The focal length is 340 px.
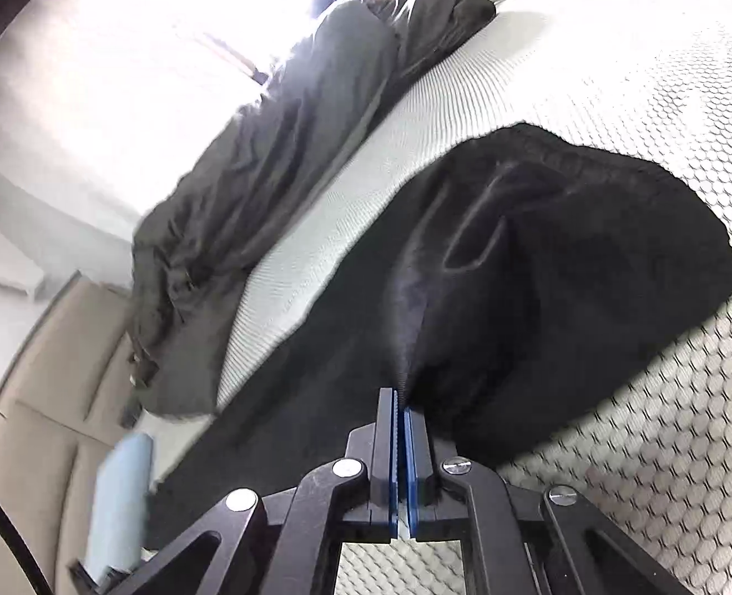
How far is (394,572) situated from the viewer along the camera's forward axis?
0.490ft

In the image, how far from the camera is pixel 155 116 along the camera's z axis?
1390mm

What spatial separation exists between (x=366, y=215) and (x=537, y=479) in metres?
0.431

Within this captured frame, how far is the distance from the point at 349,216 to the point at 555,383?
1.503 feet

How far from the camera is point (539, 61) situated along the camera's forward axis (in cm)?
36.1

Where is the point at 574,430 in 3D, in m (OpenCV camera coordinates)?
(0.097, 0.062, 0.130)

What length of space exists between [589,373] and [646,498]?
0.221ft

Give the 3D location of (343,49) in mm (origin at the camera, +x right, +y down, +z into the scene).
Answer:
(-72, -646, 718)

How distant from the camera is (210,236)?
0.787 m

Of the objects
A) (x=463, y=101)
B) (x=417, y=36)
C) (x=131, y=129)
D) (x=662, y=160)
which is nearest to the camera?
(x=662, y=160)

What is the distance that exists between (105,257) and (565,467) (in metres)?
2.318

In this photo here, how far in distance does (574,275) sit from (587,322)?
0.081ft

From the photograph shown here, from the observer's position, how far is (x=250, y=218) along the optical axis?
30.80 inches

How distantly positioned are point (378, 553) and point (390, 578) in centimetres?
1.9

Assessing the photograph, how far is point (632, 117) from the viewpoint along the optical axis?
19.3 centimetres

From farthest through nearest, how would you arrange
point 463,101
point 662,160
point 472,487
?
1. point 463,101
2. point 662,160
3. point 472,487

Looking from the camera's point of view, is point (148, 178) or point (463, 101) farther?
point (148, 178)

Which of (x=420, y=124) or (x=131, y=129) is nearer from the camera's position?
(x=420, y=124)

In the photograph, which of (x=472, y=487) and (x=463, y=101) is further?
(x=463, y=101)

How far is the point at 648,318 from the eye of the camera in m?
0.119

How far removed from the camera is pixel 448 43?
690 mm

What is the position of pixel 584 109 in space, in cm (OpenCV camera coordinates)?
(20.7, -18.7, 24.6)

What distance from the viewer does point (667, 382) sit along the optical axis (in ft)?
0.342
